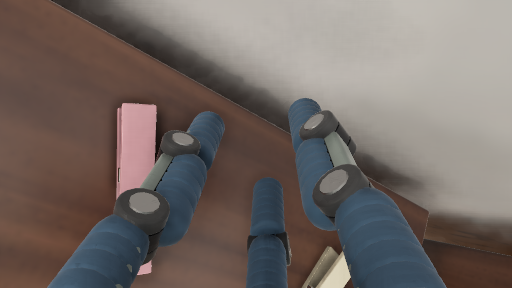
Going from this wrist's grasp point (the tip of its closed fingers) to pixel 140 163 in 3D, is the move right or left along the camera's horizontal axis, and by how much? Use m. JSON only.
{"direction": "left", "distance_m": 0.058}

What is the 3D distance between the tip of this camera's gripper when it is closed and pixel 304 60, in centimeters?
5.7

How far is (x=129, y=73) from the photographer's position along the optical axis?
0.187 meters

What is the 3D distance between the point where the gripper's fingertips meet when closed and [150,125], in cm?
5.6

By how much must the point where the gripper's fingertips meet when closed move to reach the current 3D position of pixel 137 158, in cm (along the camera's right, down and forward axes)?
(-6.0, 0.1, 0.5)

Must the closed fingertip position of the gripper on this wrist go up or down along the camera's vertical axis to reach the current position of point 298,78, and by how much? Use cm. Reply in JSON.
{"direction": "up", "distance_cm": 4.4}

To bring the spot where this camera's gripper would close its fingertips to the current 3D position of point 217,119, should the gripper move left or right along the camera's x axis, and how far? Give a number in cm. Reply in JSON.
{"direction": "left", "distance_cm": 2.0}

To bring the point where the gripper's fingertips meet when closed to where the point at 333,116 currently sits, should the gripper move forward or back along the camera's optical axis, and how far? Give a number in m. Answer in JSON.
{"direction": "back", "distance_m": 0.040}

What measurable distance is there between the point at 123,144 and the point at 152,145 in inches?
0.54

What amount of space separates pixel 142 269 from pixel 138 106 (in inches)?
3.22

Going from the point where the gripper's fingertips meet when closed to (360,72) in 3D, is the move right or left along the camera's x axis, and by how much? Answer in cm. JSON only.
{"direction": "right", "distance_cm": 5.0}

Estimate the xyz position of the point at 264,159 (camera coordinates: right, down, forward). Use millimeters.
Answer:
(5, 10, 226)

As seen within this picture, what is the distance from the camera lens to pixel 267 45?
0.596 feet

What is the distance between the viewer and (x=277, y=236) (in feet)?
0.507

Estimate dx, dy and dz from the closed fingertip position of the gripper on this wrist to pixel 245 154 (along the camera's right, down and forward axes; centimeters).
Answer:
(-0.8, 0.1, 5.2)

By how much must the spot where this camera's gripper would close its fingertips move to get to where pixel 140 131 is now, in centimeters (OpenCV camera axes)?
(-5.8, -1.2, 0.4)

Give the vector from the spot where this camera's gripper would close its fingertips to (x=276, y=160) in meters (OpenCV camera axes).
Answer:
(0.012, 0.005, 0.063)

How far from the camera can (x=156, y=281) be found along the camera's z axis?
0.618 ft

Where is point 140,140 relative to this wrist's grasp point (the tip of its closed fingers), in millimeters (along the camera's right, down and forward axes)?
(-58, -7, 5)
